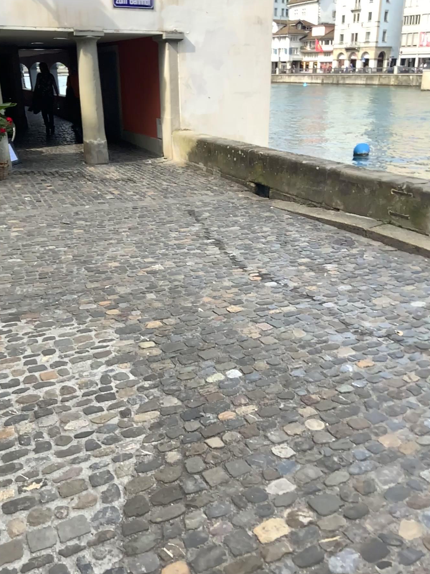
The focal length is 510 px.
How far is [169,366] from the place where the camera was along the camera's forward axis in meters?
2.84

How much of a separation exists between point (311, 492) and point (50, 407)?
126 cm

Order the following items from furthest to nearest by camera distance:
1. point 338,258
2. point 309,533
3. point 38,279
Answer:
point 338,258, point 38,279, point 309,533

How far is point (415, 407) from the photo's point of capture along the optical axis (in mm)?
2528

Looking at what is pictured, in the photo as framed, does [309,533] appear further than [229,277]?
No

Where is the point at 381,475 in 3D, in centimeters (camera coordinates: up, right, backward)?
(-76, 67, -208)

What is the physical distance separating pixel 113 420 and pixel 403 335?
1893 mm

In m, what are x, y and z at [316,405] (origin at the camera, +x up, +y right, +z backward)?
(-0.58, 0.50, -2.53)

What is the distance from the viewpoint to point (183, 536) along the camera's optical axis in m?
1.80

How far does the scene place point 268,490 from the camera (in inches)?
78.6

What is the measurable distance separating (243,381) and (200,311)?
2.96ft

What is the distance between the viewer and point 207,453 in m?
2.19

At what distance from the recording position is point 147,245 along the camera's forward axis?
4.83 meters

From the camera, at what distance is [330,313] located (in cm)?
354

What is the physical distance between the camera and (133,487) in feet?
6.58

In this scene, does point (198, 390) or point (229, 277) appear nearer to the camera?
point (198, 390)

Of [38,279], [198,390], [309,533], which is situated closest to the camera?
[309,533]

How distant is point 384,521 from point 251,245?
3357mm

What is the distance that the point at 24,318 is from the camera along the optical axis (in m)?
3.33

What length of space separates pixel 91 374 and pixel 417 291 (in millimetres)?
2535

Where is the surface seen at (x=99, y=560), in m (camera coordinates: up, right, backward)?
(-0.89, -0.38, -1.70)

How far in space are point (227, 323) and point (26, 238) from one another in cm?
255

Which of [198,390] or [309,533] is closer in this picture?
[309,533]
